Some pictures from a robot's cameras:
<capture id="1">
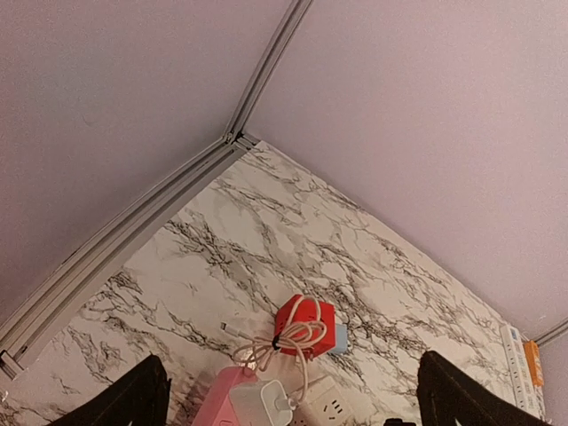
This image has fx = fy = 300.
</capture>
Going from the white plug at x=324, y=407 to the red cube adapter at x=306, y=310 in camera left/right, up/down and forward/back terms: 0.7 inches left, 3.6 inches up and 3.0 inches forward.
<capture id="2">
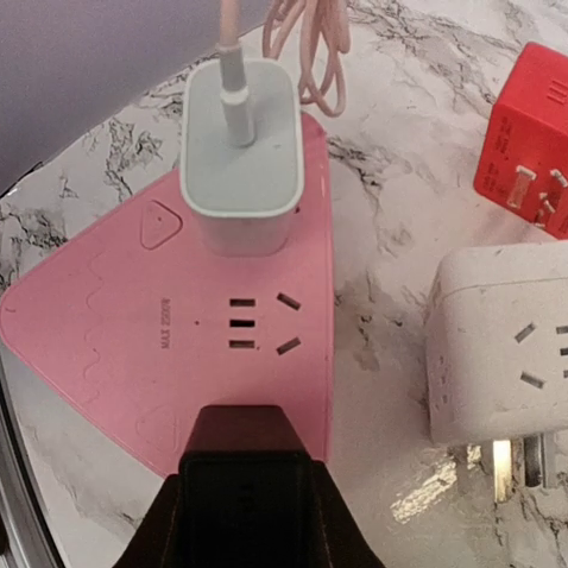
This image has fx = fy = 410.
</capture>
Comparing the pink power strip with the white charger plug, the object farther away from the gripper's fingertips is the white charger plug.
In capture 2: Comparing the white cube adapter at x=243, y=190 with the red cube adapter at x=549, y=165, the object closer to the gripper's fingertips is the white cube adapter.
